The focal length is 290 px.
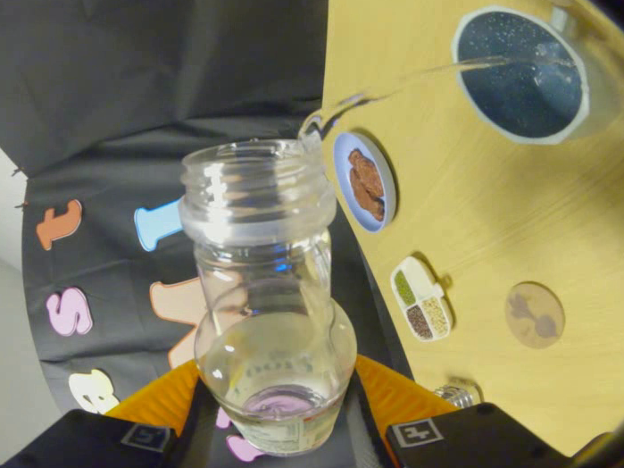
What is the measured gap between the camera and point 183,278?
813 millimetres

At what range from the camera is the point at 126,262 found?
85.3 centimetres

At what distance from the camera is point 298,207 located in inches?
3.16

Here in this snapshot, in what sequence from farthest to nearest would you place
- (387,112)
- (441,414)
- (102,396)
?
(102,396), (387,112), (441,414)

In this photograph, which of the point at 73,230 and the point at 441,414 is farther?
the point at 73,230

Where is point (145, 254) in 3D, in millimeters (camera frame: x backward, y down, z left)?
(-861, 75, 553)

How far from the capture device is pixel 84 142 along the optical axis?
99.9 centimetres

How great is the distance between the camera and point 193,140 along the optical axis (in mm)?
1062

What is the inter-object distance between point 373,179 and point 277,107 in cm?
79.2

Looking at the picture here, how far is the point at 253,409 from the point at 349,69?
1.955ft

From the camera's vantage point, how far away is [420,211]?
0.430m

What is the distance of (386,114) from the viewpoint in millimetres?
430

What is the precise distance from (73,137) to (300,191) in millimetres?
1477

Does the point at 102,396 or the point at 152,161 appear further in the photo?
the point at 152,161

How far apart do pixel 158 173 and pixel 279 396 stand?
1.133m

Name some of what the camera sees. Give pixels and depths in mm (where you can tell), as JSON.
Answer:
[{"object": "table", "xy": [598, 212]}, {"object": "small blue plate", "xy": [347, 161], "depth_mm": 605}, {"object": "small white dish", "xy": [420, 297], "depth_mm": 449}, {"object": "cup", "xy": [523, 75]}, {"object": "round brown coaster", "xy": [534, 315]}, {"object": "bottle", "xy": [272, 301]}]

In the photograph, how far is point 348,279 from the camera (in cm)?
80.2

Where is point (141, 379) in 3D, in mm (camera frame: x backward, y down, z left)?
(-700, 527, 527)
